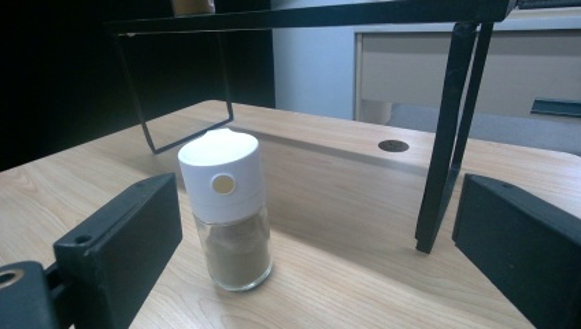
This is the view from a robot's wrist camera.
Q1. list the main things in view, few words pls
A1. shaker, table, black-framed stand, gripper jaws, drawer unit behind

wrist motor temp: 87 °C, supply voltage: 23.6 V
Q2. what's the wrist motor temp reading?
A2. 87 °C

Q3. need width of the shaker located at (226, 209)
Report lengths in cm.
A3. The breadth of the shaker located at (226, 209) is about 7.3 centimetres.

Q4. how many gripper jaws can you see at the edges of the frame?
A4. There are two gripper jaws, one on each side.

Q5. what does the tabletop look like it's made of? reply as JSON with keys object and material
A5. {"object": "tabletop", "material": "wood or wood-look laminate"}

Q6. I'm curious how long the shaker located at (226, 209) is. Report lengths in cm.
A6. At full length, the shaker located at (226, 209) measures close to 17.5 centimetres.

